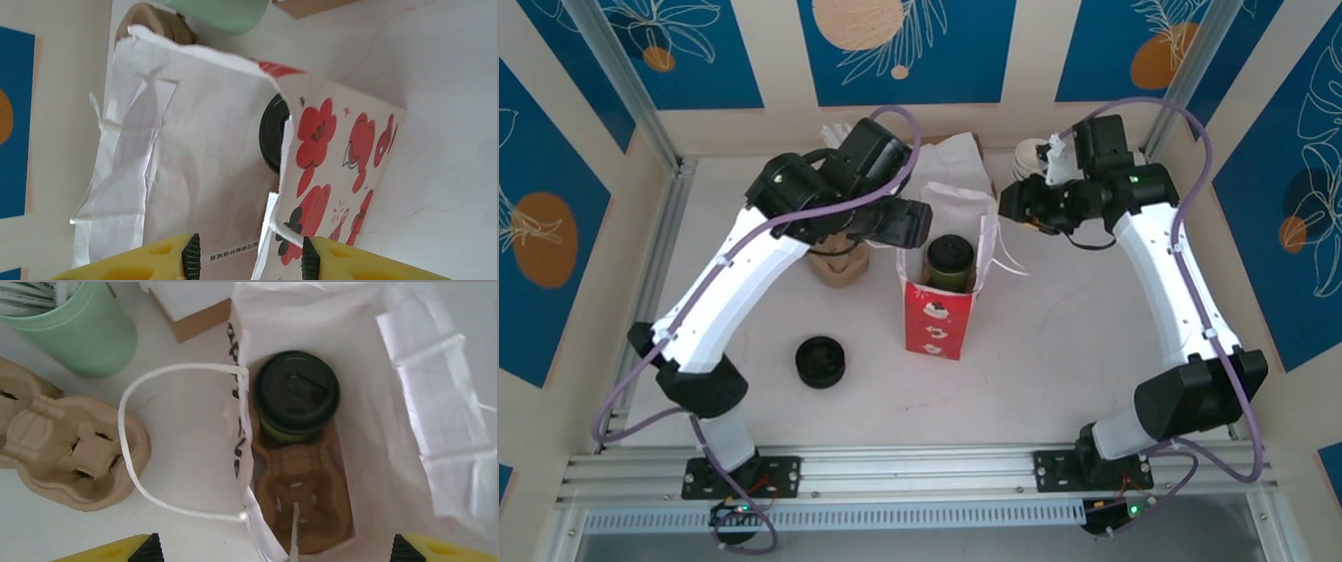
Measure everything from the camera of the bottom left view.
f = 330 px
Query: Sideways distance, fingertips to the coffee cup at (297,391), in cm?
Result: For the coffee cup at (297,391): 2.3 cm right.
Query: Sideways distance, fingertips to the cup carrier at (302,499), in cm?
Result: For the cup carrier at (302,499): 3.7 cm right.
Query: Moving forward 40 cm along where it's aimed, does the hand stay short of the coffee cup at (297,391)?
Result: No.
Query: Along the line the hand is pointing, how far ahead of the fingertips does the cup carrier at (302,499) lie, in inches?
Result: The cup carrier at (302,499): 10.6 in.
